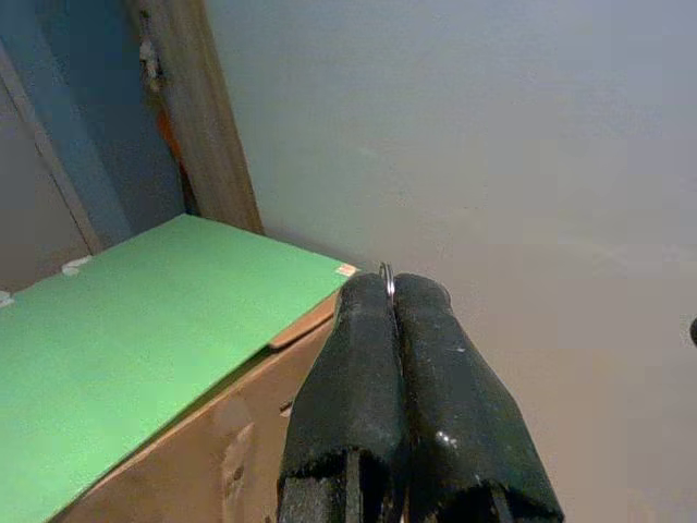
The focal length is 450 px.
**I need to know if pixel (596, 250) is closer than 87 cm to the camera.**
yes

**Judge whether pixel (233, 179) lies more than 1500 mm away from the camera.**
no

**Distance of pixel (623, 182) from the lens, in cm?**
38.6 cm

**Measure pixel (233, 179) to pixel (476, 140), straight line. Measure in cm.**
49.2 cm

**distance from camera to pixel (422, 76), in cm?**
45.5 cm

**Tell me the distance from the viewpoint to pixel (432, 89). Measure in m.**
0.455 m

